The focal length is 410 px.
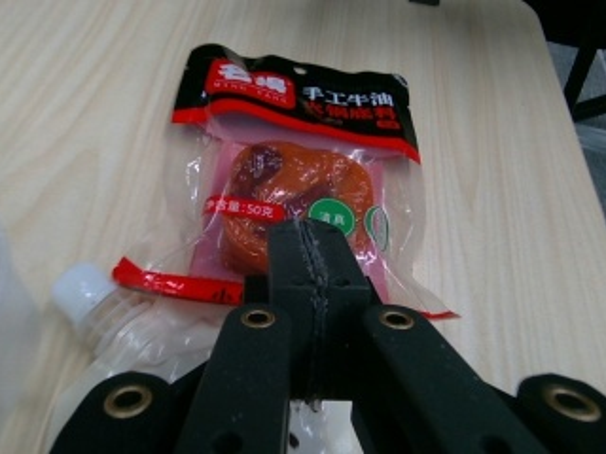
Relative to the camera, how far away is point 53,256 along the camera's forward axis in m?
0.144

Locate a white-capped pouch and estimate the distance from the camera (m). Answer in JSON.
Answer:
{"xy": [110, 316], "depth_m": 0.123}

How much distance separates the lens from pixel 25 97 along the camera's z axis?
0.588ft

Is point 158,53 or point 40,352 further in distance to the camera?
point 158,53

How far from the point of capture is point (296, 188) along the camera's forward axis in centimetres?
15.1

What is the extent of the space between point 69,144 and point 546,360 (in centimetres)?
21.1

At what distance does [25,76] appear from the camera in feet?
0.608

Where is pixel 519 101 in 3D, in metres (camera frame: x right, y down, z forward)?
(0.121, -0.071, 0.242)

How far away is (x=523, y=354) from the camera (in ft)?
0.527

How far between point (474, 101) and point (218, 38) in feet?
0.477

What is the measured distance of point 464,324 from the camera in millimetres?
163

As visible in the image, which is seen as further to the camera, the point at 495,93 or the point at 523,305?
the point at 495,93

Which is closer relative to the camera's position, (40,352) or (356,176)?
(40,352)

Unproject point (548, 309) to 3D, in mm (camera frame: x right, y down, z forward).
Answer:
(98, 33, 173)

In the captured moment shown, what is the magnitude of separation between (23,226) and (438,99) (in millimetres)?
209

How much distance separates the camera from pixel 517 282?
0.582 feet

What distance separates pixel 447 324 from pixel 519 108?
0.144 meters

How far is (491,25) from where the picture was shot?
279 millimetres
